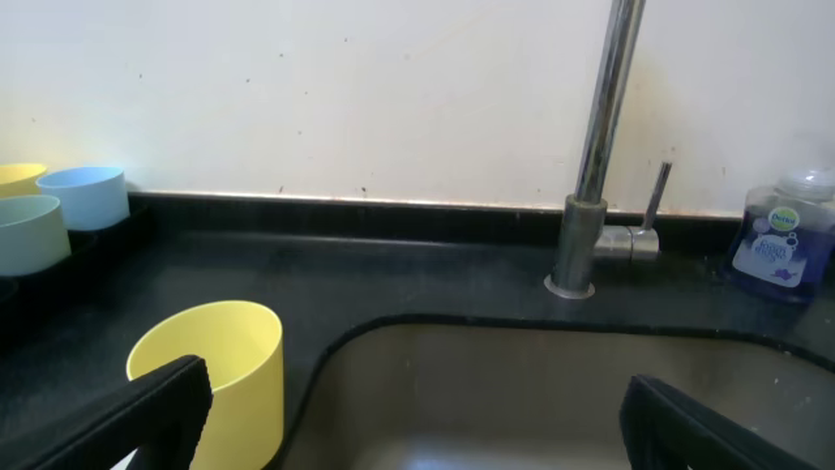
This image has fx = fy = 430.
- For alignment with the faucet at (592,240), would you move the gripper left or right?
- Should be right.
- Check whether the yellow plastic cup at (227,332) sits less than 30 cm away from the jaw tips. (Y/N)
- Y
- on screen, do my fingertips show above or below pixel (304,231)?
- In the picture, the fingertips are below pixel (304,231).
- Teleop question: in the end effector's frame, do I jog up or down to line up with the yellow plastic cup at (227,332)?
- It's down.
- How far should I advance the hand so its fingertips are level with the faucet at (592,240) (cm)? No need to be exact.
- 28 cm in the pointing direction.
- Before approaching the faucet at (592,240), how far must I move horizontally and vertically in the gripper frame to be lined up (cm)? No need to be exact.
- You'd move 16 cm right and 11 cm down.
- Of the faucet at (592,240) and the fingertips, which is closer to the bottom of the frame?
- The fingertips are closer to the bottom edge than the faucet at (592,240).
